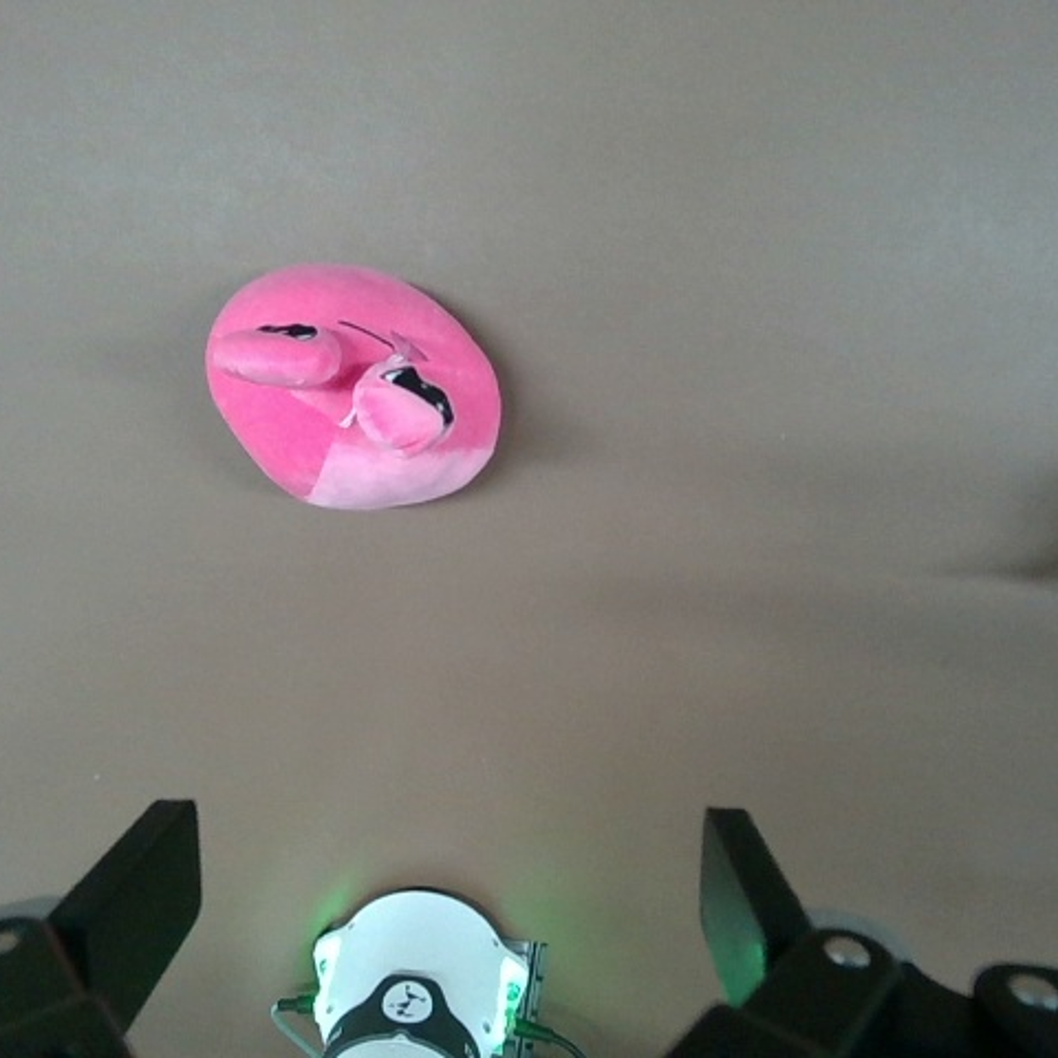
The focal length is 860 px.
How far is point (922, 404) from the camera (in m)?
0.58
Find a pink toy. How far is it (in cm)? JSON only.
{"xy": [349, 384], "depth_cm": 45.2}
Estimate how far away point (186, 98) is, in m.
0.55
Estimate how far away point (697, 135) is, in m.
0.54
